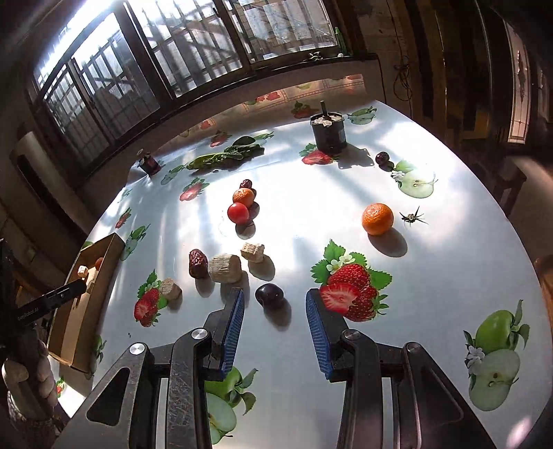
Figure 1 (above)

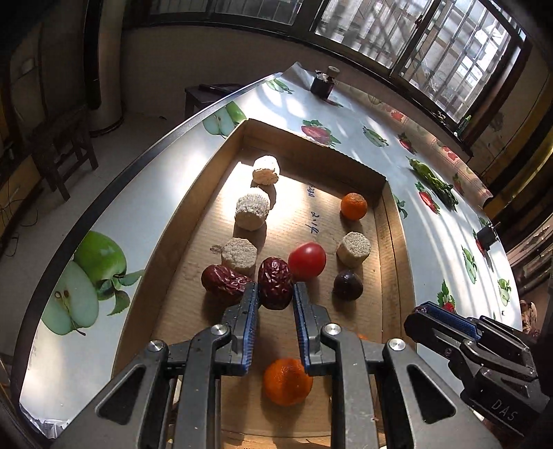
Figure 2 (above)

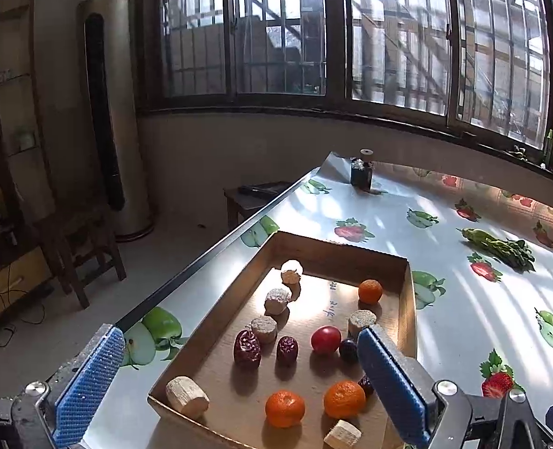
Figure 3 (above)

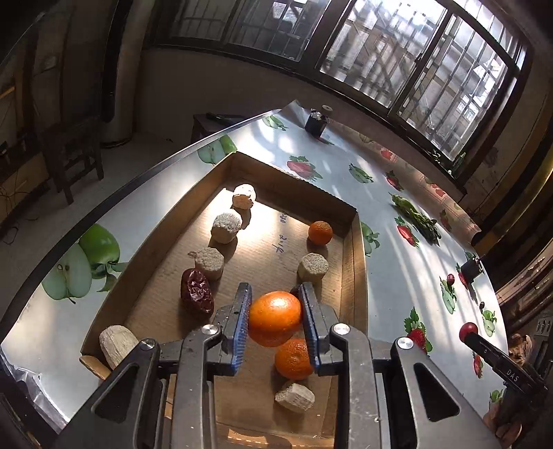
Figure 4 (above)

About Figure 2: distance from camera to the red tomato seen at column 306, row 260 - 156 mm.
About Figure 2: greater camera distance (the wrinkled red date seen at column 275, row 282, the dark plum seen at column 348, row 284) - The dark plum.
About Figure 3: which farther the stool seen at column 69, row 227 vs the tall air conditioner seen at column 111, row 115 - The tall air conditioner.
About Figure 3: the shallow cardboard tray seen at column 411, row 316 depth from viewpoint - 283 mm.
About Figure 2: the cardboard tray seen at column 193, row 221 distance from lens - 167 mm.
